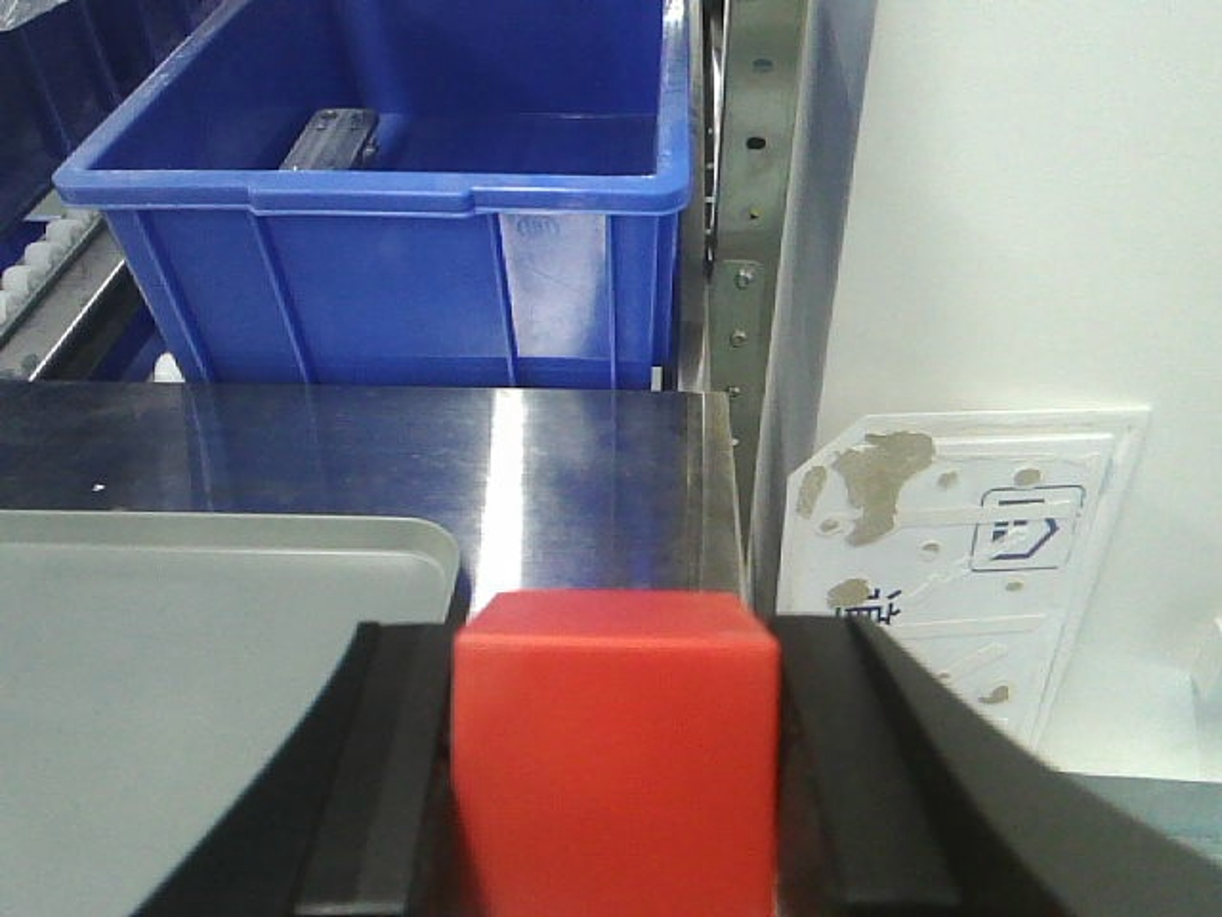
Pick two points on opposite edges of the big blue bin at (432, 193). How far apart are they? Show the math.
Real size: about 34.4 cm
Edges: (60, 193), (692, 193)
Size in the image = 692 - 60 = 632 px
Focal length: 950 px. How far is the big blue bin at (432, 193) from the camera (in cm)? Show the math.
Distance from the camera = focal length * real size / size in the image = 950 * 34.4 / 632 = 51.7 cm
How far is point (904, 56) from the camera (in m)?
0.681
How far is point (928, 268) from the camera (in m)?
0.773
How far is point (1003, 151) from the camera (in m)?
0.717
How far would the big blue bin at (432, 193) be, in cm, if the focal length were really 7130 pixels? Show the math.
Distance from the camera = focal length * real size / size in the image = 7130 * 34.4 / 632 = 388.1 cm
